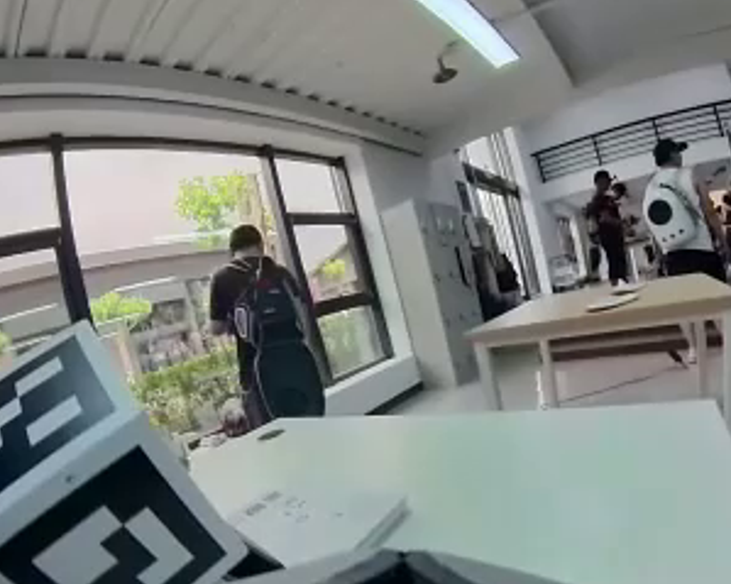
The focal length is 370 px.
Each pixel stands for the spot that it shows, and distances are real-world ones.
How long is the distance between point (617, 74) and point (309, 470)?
4553mm

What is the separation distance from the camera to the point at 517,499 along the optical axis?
0.850ft

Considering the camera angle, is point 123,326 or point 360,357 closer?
point 123,326

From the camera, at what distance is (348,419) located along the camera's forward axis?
65.5 centimetres

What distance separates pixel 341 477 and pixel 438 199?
4.748m

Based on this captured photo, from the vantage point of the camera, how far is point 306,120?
130.28 inches

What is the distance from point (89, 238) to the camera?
87.52 inches

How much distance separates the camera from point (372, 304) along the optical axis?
12.946 ft

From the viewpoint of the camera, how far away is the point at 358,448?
49.0 centimetres

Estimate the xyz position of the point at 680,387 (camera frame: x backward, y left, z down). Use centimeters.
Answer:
(-195.9, -217.0, 56.1)

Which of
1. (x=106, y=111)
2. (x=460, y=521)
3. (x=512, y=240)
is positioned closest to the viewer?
(x=460, y=521)

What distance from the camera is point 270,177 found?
3322 millimetres

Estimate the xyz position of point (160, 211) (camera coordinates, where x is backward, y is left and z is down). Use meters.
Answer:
(-2.647, 1.515, -0.638)

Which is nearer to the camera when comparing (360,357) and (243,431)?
(243,431)

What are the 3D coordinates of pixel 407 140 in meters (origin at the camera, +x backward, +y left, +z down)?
(-4.404, -0.469, -1.827)

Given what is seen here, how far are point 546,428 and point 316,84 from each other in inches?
135.24

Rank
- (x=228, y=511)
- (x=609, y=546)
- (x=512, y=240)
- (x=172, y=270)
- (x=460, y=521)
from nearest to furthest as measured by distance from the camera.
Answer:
1. (x=609, y=546)
2. (x=460, y=521)
3. (x=228, y=511)
4. (x=172, y=270)
5. (x=512, y=240)

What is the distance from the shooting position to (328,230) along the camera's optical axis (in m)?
3.792

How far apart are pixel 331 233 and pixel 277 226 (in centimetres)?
63.9

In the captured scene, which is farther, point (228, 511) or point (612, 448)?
point (228, 511)

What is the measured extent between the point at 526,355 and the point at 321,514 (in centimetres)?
404.5

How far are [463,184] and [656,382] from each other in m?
3.927

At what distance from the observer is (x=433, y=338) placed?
3589 mm
